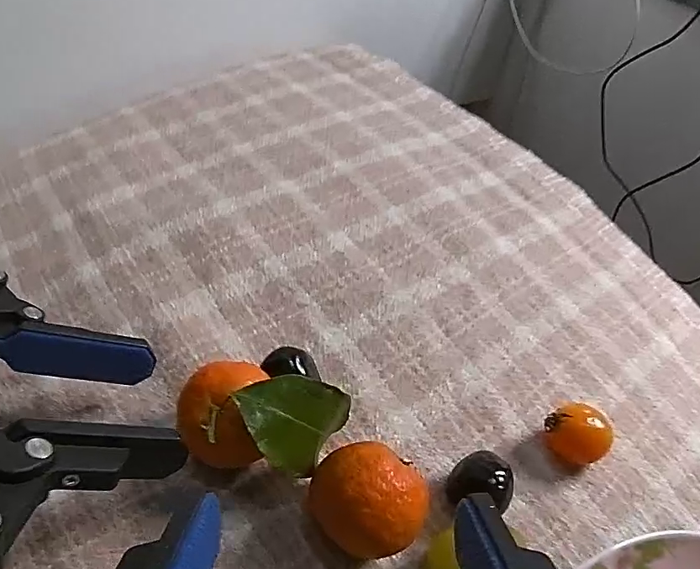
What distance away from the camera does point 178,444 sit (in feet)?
0.47

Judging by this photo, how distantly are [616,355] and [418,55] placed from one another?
1.411ft

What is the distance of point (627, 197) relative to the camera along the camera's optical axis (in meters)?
0.54

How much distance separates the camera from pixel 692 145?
0.45 metres

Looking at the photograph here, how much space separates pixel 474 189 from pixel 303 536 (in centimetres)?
22.6

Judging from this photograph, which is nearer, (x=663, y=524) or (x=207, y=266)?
(x=663, y=524)

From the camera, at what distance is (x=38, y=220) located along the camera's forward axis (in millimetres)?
257

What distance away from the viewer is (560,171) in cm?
61.9

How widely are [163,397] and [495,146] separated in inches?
10.70

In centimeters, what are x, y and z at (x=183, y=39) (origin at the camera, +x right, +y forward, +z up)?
(-12.8, 36.7, 20.0)

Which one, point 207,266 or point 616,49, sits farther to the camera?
point 616,49

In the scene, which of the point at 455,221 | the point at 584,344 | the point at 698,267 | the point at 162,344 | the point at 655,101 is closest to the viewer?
the point at 162,344

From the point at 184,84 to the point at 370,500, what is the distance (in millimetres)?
360

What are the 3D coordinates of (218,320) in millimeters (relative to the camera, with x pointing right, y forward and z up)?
(-58, 222, -15)

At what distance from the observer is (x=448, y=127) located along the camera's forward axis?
35.4cm

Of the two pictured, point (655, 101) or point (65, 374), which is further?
point (655, 101)

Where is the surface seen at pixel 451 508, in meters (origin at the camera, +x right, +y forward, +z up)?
(0.039, 0.179, -0.083)

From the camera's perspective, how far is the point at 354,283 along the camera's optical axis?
0.25 meters

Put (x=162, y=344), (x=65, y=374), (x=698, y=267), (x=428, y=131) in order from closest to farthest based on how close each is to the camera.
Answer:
(x=65, y=374) < (x=162, y=344) < (x=428, y=131) < (x=698, y=267)

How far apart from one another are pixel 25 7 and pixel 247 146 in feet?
0.64

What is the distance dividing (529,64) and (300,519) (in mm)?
625

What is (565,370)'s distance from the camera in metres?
0.23

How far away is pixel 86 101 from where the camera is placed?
344 millimetres
